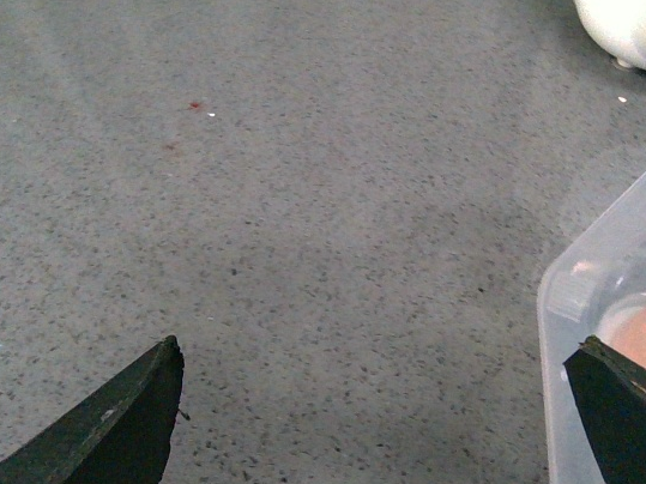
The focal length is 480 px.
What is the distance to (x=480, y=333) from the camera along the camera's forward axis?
0.214m

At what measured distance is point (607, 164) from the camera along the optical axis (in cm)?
27.4

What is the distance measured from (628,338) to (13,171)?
0.355 metres

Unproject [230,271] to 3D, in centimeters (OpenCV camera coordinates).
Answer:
(-4.8, 1.5, 24.9)

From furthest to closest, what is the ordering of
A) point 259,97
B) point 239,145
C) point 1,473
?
point 259,97 → point 239,145 → point 1,473

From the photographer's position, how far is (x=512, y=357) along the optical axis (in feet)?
0.675

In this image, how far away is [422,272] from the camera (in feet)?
0.780

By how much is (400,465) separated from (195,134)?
0.242 meters

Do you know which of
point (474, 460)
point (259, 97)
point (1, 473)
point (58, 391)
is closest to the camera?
point (1, 473)

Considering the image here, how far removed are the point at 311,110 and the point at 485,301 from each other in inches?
7.07

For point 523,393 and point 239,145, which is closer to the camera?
point 523,393

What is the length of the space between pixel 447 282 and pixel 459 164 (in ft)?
0.281

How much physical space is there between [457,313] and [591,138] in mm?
155

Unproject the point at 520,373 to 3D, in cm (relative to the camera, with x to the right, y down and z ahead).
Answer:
(8.5, 5.6, 20.1)

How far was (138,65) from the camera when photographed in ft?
1.275

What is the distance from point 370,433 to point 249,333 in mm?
72

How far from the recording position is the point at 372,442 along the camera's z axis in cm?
18.9

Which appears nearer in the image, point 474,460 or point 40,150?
point 474,460

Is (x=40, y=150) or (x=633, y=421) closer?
(x=633, y=421)

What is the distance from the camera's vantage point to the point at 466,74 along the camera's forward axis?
341 mm

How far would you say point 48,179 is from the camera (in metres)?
0.309

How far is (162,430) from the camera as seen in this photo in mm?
90

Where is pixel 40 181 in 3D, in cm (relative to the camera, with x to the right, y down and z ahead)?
(-18.1, -3.9, 30.8)
